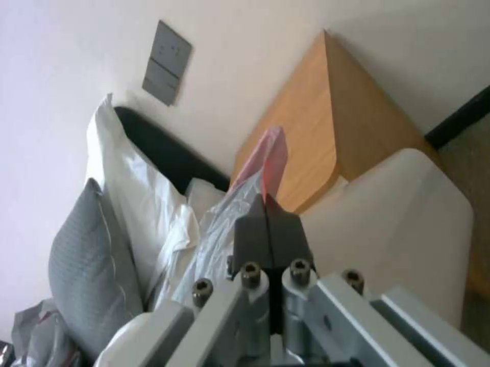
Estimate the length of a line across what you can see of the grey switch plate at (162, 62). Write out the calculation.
Physical size ≈ 9.9 cm
Edge pixels: (149, 59), (185, 68)
Apparent size = √((185 - 149)² + (68 - 59)²) = 37 px
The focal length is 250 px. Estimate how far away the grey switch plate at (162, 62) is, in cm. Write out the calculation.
Distance from the camera = focal length × physical size / apparent size = 250 × 9.9 / 37 = 66.9 cm
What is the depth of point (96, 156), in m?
0.71
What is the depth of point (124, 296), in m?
0.64
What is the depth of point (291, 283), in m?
0.09
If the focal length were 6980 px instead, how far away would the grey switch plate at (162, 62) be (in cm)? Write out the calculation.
Distance from the camera = focal length × physical size / apparent size = 6980 × 9.9 / 37 = 1867.6 cm
